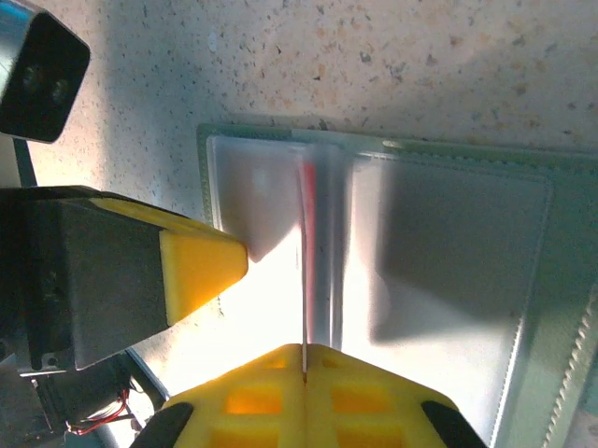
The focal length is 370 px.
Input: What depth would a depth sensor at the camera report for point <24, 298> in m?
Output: 0.124 m from the camera.
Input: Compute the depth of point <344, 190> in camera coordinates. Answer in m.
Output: 0.119 m or so.
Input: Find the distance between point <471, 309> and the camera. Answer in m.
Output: Close to 0.100 m.
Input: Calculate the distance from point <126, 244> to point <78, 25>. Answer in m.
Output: roughly 0.229 m
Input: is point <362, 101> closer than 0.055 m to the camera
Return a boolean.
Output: false
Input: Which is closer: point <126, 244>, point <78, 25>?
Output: Pretty sure it's point <126, 244>.
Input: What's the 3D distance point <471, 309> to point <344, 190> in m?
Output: 0.051 m or so.
